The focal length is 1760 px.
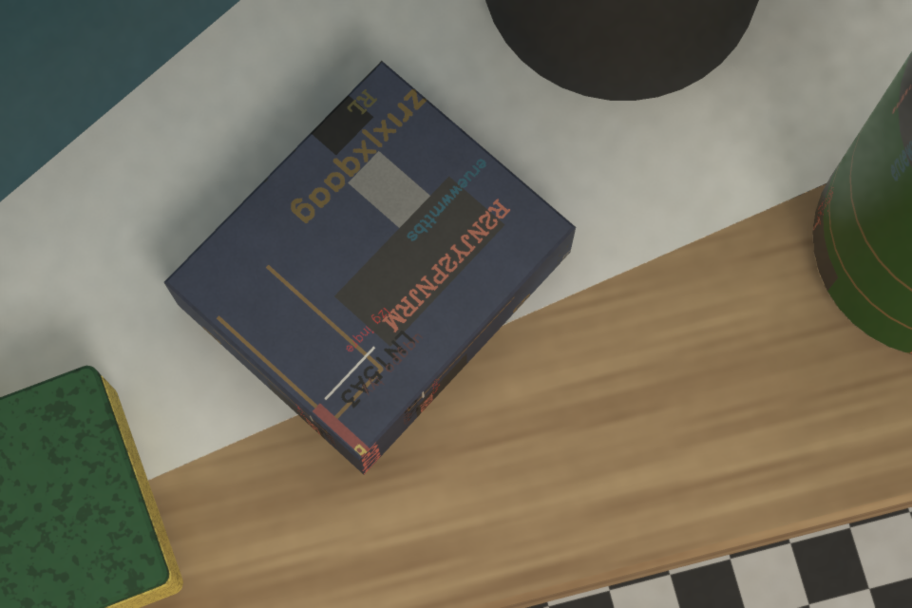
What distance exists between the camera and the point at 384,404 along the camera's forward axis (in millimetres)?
454

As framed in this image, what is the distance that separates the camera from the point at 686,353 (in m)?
0.48

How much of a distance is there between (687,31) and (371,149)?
0.09m

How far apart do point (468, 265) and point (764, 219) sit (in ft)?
0.30

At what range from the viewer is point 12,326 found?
1.596 feet

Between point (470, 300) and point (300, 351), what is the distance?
46mm

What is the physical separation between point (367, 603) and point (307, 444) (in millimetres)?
46

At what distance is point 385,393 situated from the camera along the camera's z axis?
1.493ft

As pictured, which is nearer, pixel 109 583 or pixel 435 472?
pixel 109 583

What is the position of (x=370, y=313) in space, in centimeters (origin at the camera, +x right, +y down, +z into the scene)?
(-2.2, 0.3, 46.0)

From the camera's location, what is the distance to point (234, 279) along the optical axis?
0.46 metres

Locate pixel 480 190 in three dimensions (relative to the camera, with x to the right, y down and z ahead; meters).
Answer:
(0.006, -0.030, 0.469)

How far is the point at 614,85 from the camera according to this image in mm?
492

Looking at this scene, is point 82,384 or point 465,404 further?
point 465,404

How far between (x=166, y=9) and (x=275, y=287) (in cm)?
8.4

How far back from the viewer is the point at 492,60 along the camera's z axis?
1.660 ft

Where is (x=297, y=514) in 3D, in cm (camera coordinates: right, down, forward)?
(-4.3, 5.7, 47.4)

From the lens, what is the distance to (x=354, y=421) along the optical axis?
453 mm

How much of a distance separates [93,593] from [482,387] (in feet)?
0.39

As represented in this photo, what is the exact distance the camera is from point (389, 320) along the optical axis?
0.46 meters
